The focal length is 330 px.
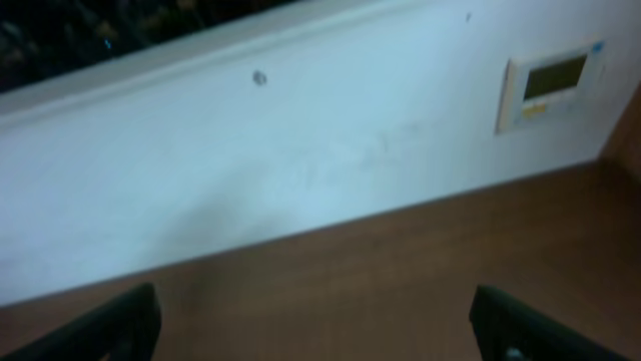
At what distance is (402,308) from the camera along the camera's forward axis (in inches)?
20.00

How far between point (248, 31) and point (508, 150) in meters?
0.48

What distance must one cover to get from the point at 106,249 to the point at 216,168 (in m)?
0.31

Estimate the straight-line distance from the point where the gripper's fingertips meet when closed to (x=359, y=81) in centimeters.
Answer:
40.0

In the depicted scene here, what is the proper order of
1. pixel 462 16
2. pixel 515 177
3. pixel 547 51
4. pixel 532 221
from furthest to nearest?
pixel 515 177 > pixel 532 221 > pixel 547 51 > pixel 462 16

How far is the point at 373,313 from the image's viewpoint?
0.51 metres

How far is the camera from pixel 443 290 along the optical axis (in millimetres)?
514

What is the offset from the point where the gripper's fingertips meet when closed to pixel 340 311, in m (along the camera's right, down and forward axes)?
(0.037, 0.180, 0.433)

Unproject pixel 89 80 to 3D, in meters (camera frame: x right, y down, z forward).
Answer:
(-0.307, -0.133, 0.434)

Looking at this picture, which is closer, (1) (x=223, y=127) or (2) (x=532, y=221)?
(1) (x=223, y=127)

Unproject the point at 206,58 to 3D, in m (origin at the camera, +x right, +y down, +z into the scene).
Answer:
(-0.137, -0.149, 0.401)

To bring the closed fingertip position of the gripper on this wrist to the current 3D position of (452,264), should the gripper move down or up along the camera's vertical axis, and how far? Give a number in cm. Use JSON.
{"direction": "down", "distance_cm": 10.6}

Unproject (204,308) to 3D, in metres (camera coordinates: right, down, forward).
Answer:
(-0.205, 0.234, 0.587)

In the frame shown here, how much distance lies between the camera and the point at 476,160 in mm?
588

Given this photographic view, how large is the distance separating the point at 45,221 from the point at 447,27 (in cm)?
70.9

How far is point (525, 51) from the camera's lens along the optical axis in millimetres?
447

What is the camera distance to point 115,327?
7.4 centimetres

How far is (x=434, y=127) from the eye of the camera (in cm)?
52.4

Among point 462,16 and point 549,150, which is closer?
point 462,16

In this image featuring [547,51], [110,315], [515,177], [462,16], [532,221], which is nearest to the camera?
[110,315]

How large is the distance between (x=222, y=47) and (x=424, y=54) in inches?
10.29

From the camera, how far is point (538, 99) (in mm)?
492

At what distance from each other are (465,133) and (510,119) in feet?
0.23

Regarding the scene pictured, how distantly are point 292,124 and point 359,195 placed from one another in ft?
0.66

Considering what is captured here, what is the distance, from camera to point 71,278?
2.213ft

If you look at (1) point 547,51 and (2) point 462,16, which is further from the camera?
(1) point 547,51

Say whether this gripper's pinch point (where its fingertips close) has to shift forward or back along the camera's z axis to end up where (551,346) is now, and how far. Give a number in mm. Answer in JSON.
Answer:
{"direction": "back", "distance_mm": 31}
